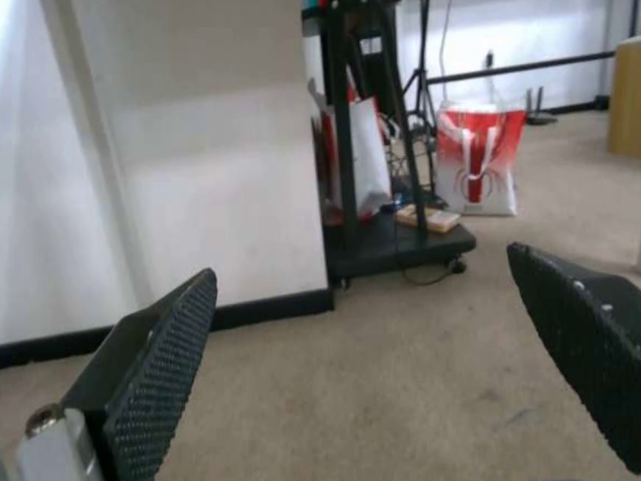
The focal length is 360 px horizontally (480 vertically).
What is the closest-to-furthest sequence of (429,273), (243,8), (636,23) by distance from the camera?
1. (243,8)
2. (429,273)
3. (636,23)

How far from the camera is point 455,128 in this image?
1294 millimetres

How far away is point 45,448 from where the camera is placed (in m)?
0.062

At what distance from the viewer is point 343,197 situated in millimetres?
999

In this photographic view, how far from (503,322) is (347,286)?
0.411 metres

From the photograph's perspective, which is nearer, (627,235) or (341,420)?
(341,420)

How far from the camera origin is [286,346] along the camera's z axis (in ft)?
2.786

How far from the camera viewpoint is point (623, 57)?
1.704 meters

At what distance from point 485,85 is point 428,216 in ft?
7.327

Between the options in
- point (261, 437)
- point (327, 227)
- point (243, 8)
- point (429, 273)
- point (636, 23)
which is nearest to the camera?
point (261, 437)

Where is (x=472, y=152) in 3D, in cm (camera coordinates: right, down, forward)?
(54.6, -23.3, 126.5)

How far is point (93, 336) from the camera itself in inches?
36.68

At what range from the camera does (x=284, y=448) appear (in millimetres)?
610

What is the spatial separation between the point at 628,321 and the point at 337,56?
90.4cm

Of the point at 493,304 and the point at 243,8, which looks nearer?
the point at 243,8

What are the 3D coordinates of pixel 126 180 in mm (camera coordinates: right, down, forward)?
(-446, -104, 837)

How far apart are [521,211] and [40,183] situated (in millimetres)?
1488

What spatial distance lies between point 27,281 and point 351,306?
2.640 feet

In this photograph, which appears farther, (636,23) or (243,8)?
(636,23)

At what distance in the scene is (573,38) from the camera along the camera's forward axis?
281.8cm

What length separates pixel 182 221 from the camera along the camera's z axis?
869mm

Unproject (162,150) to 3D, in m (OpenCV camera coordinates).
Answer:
(-0.359, -0.152, 0.824)

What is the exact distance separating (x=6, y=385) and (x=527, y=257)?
1.177 m
